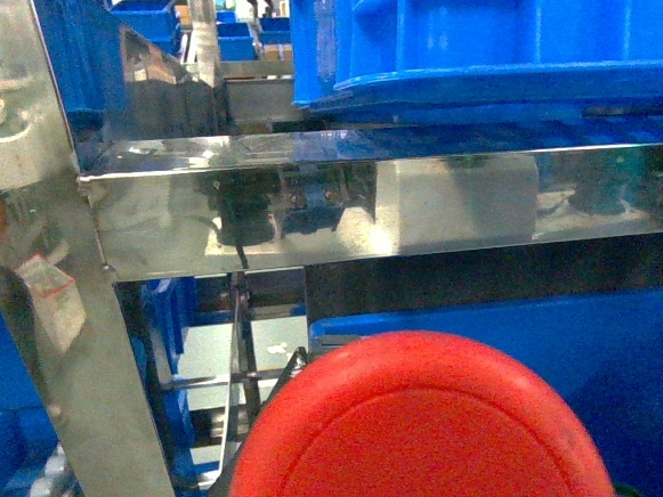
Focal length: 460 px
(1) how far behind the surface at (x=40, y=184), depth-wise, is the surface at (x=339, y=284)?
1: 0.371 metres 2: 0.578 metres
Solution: 1
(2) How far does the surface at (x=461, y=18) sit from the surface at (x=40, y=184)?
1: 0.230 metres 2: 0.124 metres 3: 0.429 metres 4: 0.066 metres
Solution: 2
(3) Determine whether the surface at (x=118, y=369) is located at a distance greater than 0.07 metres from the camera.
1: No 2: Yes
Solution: 2
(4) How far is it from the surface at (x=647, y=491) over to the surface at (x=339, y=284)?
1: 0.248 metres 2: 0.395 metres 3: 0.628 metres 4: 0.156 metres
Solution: 2
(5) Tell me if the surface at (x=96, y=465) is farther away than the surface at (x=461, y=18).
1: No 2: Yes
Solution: 2
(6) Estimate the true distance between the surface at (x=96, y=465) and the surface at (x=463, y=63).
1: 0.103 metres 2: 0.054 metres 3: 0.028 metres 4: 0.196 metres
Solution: 4
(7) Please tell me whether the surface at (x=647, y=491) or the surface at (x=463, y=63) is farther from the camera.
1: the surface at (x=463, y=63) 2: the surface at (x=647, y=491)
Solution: 2
